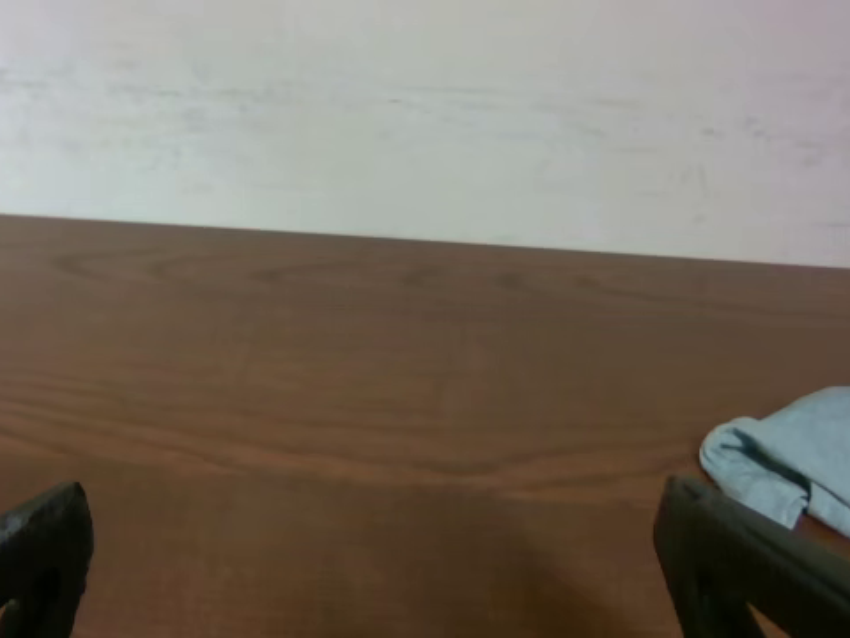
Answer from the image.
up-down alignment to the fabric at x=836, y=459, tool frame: down 13.6cm
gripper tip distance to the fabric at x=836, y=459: 35.1cm
